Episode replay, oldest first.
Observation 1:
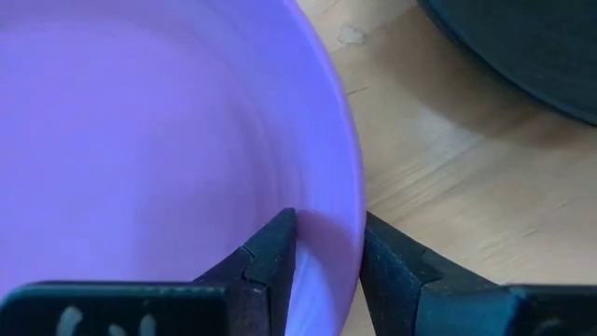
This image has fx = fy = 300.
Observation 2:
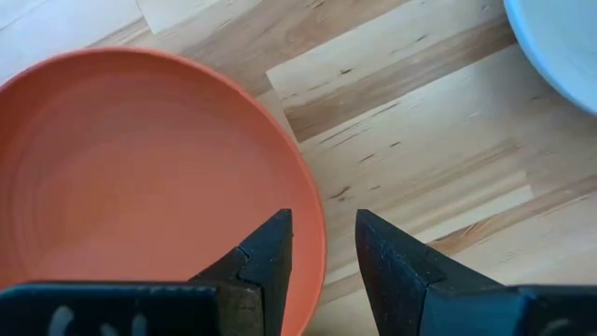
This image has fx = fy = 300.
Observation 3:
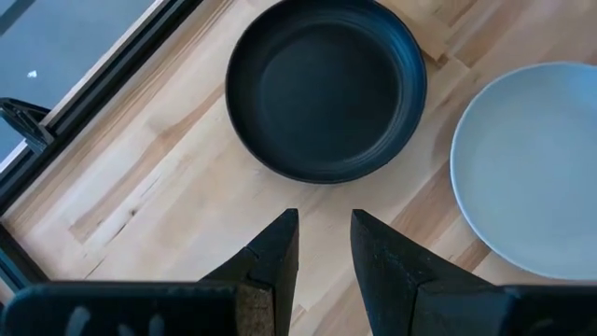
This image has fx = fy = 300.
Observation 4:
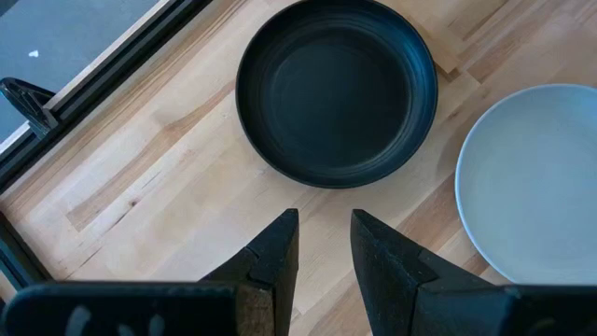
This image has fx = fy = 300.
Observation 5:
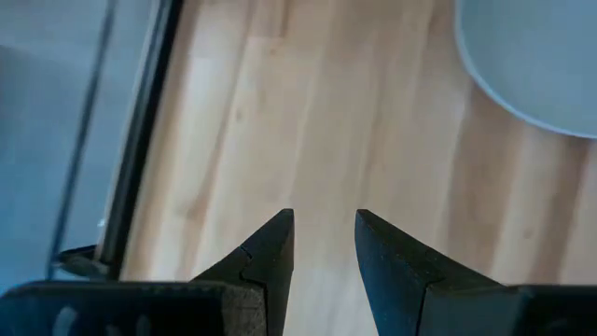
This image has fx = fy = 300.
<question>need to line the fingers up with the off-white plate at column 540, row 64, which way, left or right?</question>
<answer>Right</answer>
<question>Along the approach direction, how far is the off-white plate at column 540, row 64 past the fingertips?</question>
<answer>15.3 cm</answer>
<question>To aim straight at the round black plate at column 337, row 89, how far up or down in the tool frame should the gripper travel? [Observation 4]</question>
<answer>Up 2.8 cm</answer>
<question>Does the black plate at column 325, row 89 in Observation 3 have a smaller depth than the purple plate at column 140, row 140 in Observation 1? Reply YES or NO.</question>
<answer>NO</answer>
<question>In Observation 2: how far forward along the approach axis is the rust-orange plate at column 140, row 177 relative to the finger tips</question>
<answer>7.0 cm</answer>
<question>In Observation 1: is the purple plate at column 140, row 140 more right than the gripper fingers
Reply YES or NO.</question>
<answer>NO</answer>
